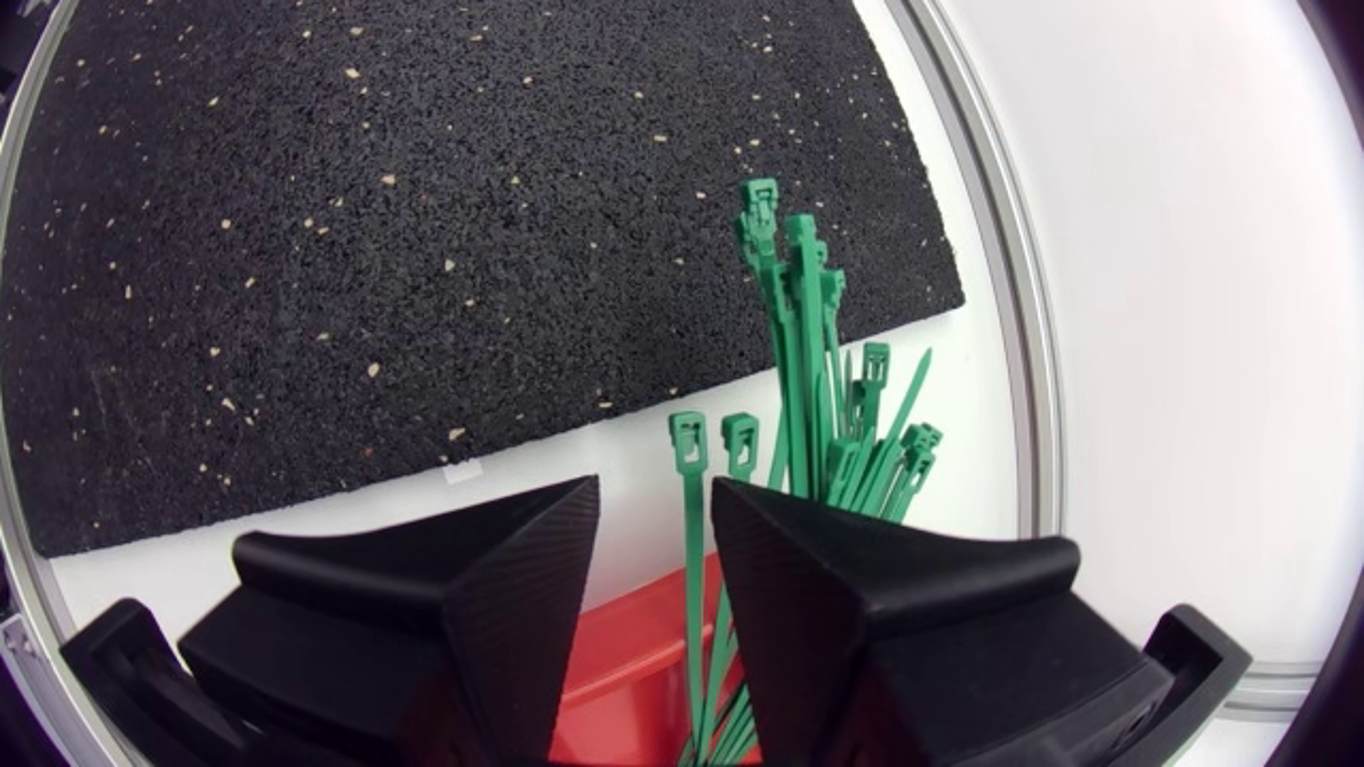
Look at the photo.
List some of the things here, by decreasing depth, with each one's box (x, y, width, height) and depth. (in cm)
1. red plastic bin: [550, 554, 170, 211], 18.3 cm
2. green cable tie: [697, 586, 36, 170], 13.6 cm
3. green cable tie: [859, 343, 32, 96], 12.9 cm
4. green cable tie: [812, 360, 21, 139], 12.4 cm
5. green cable tie: [823, 437, 36, 68], 12.2 cm
6. green cable tie: [821, 271, 25, 166], 12.1 cm

